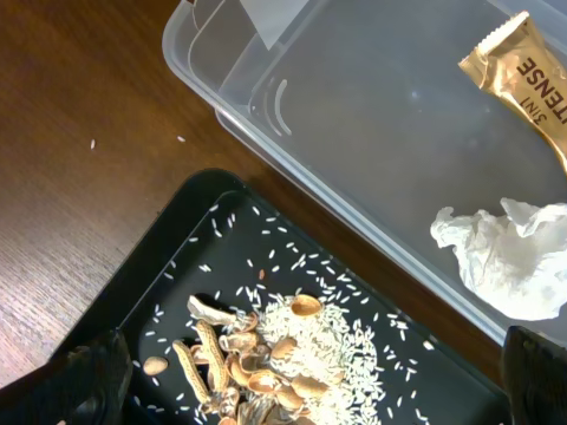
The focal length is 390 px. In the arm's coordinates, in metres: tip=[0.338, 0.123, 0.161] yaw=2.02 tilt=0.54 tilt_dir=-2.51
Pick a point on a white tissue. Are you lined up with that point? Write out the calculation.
White tissue: at (521, 249)
Spot straight below the gripper: (343, 281)
Gap right in the picture ≈ 0.097 m
Gap up in the picture ≈ 0.023 m
Picture right, in the arm's axes = (cos(yaw), sin(yaw)) = (cos(2.02), sin(2.02)) = (-0.434, 0.901)
Picture up, in the arm's axes = (-sin(yaw), cos(yaw)) = (-0.901, -0.434)
Move = gap right * picture right + gap up * picture up = 0.097 * (-0.434, 0.901) + 0.023 * (-0.901, -0.434) = (-0.063, 0.077) m
Target = tip + move = (0.338, 0.123) + (-0.063, 0.077) = (0.275, 0.200) m
Length of the move = sqrt((-0.063)^2 + 0.077^2) = 0.099 m
Lined up (within 0.02 m)? 0.099 >= 0.02, so no
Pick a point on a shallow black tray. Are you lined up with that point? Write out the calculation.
Shallow black tray: at (156, 281)
Spot straight below the gripper: (343, 281)
Gap right in the picture ≈ -0.135 m
Gap up in the picture ≈ -0.002 m
Picture right, in the arm's axes = (cos(yaw), sin(yaw)) = (cos(2.02), sin(2.02)) = (-0.434, 0.901)
Picture up, in the arm's axes = (-sin(yaw), cos(yaw)) = (-0.901, -0.434)
Move = gap right * picture right + gap up * picture up = -0.135 * (-0.434, 0.901) + (-0.002) * (-0.901, -0.434) = (0.060, -0.121) m
Target = tip + move = (0.338, 0.123) + (0.060, -0.121) = (0.398, 0.002) m
Length of the move = sqrt(0.060^2 + (-0.121)^2) = 0.135 m
Lined up (within 0.02 m)? 0.135 >= 0.02, so no
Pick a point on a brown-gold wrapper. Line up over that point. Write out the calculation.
Brown-gold wrapper: at (510, 65)
Spot straight below the gripper: (343, 281)
Gap right in the picture ≈ 0.102 m
Gap up in the picture ≈ 0.133 m
Picture right, in the arm's axes = (cos(yaw), sin(yaw)) = (cos(2.02), sin(2.02)) = (-0.434, 0.901)
Picture up, in the arm's axes = (-sin(yaw), cos(yaw)) = (-0.901, -0.434)
Move = gap right * picture right + gap up * picture up = 0.102 * (-0.434, 0.901) + 0.133 * (-0.901, -0.434) = (-0.164, 0.034) m
Target = tip + move = (0.338, 0.123) + (-0.164, 0.034) = (0.174, 0.157) m
Length of the move = sqrt((-0.164)^2 + 0.034^2) = 0.167 m
Lined up before moving (within 0.02 m)? 0.167 >= 0.02, so no
